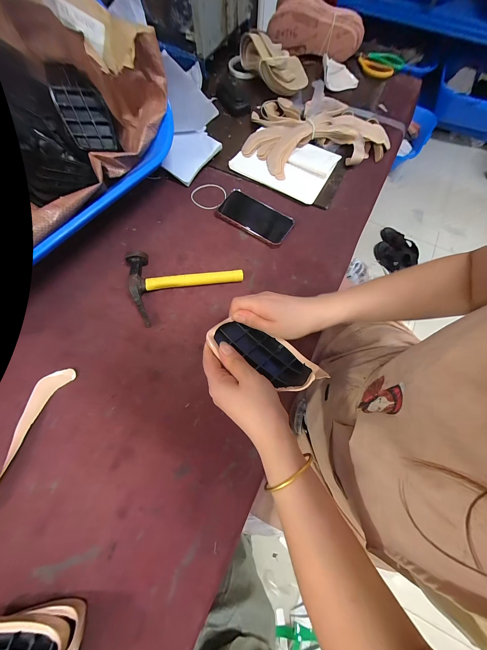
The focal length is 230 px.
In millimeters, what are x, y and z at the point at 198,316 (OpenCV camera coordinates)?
(-77, -15, 391)

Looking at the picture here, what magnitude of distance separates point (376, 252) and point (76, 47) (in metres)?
1.359

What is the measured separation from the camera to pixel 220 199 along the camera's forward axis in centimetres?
47.9

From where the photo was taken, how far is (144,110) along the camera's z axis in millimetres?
418

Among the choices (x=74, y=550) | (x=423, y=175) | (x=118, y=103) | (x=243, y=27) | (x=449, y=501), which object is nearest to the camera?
(x=449, y=501)

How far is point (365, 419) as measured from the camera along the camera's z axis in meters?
0.230

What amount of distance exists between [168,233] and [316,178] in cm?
34.2

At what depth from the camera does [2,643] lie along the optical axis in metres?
0.241

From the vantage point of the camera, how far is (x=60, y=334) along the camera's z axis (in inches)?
14.40

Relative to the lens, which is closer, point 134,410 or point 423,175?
point 134,410

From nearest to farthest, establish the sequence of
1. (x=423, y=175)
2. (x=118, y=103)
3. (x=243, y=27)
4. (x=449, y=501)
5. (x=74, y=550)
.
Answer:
(x=449, y=501)
(x=74, y=550)
(x=118, y=103)
(x=243, y=27)
(x=423, y=175)

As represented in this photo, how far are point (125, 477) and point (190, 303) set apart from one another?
27.3 centimetres

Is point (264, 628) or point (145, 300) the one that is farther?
point (264, 628)

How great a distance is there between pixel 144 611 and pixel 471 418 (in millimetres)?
406

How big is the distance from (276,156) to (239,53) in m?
0.386

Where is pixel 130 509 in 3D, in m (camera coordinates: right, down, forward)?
(-0.150, 0.245, 0.301)

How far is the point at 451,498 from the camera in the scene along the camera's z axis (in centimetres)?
13.4

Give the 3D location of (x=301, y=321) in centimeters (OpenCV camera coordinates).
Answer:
(7.1, -0.5, 27.9)

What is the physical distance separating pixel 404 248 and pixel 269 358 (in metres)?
1.389

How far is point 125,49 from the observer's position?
1.151 feet

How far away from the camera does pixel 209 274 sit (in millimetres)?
403

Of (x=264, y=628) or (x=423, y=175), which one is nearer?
(x=264, y=628)

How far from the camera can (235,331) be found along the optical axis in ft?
0.974
